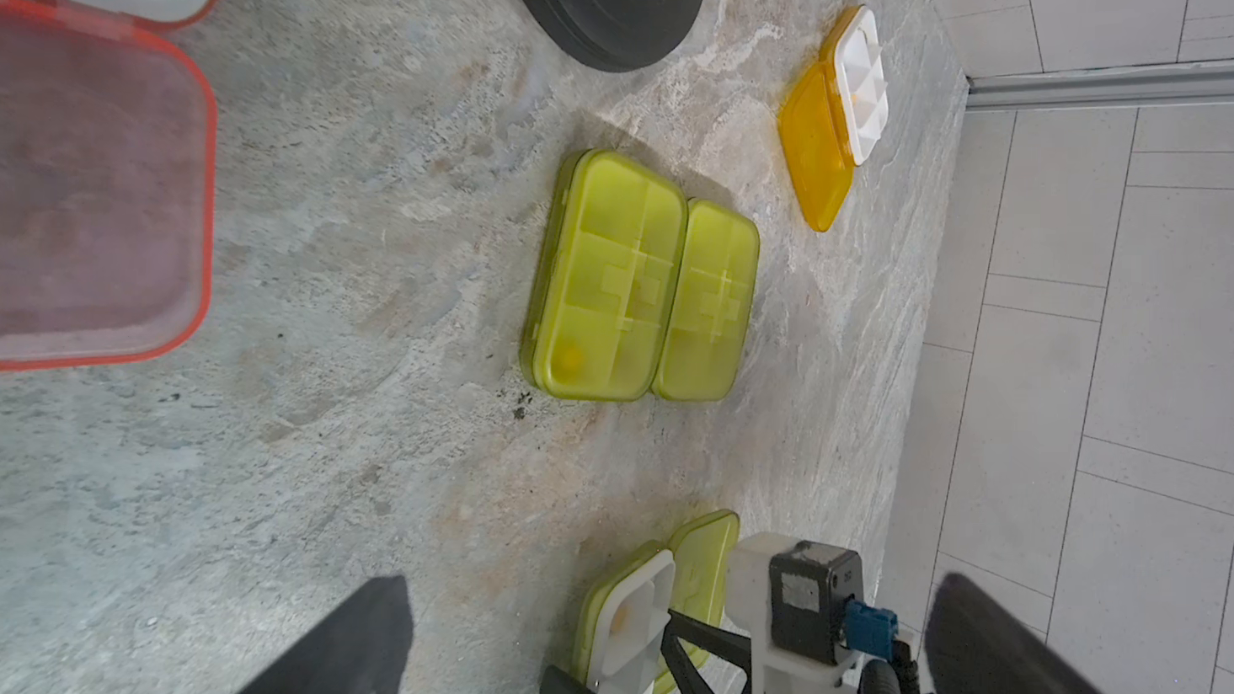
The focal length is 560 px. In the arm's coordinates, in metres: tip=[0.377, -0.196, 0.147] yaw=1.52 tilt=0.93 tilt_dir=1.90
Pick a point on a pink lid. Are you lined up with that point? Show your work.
Pink lid: at (47, 116)
Spot straight below the gripper: (343, 403)
Error right in the image ≈ -0.053 m
Error up in the image ≈ 0.077 m
Image right, in the arm's axes = (cos(yaw), sin(yaw)) = (cos(1.52), sin(1.52)) = (0.051, 0.999)
Image up, in the arm's axes = (-sin(yaw), cos(yaw)) = (-0.999, 0.051)
Move = error right × image right + error up × image up = -0.053 × (0.051, 0.999) + 0.077 × (-0.999, 0.051) = (-0.080, -0.049) m
New position = tip + move = (0.377, -0.196) + (-0.080, -0.049) = (0.297, -0.245) m
Length of the move = √((-0.080)² + (-0.049)²) = 0.094 m
Lined up (within 0.02 m)? 0.094 ≥ 0.02, so no
